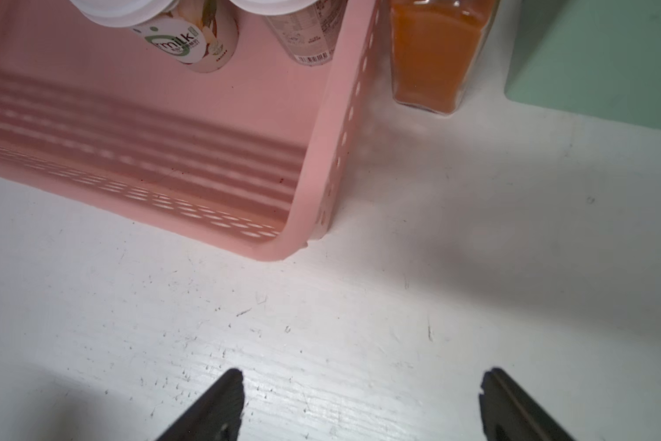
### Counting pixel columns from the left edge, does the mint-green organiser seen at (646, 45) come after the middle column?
Yes

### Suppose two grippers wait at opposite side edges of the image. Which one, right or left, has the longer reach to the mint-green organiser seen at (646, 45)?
Left

